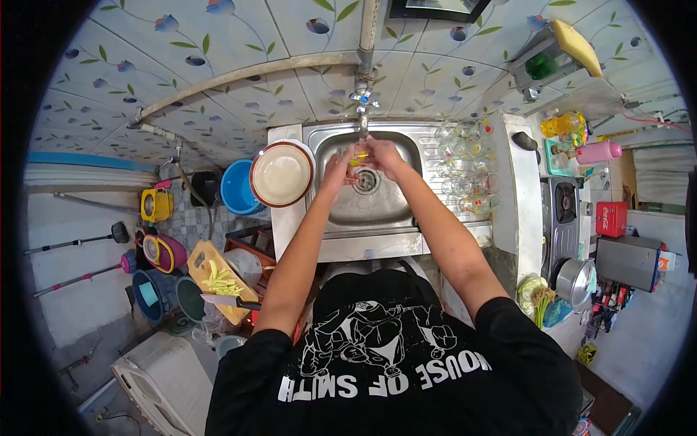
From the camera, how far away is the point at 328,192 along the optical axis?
0.488 m

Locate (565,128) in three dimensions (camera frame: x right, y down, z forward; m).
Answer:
(1.061, -0.484, 0.715)

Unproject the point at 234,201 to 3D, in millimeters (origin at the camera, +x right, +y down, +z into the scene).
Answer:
(-777, -116, 1193)

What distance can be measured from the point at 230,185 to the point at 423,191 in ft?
3.870

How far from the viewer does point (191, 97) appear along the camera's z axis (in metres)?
0.377

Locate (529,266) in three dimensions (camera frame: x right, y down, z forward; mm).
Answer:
(606, 165, 626)

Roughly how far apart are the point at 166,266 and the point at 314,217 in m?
1.526

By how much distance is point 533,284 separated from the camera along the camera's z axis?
561 mm

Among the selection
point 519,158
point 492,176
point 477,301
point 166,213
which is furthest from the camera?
point 166,213

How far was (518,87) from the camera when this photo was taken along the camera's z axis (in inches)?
12.73

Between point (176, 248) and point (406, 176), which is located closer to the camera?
point (406, 176)

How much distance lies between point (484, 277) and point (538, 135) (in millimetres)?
1128

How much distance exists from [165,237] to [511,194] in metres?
2.225

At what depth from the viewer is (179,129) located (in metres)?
0.520

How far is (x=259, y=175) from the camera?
0.649m

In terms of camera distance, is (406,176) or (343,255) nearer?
(406,176)

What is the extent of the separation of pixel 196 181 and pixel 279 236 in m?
1.127

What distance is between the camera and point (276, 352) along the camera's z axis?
0.246 meters

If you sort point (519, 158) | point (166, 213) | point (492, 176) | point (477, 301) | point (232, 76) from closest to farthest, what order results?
point (477, 301)
point (232, 76)
point (519, 158)
point (492, 176)
point (166, 213)

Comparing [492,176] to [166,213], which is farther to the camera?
[166,213]

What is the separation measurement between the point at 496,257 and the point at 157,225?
2.388 m

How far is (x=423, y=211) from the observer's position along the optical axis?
0.419 meters

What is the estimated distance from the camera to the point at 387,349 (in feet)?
0.918
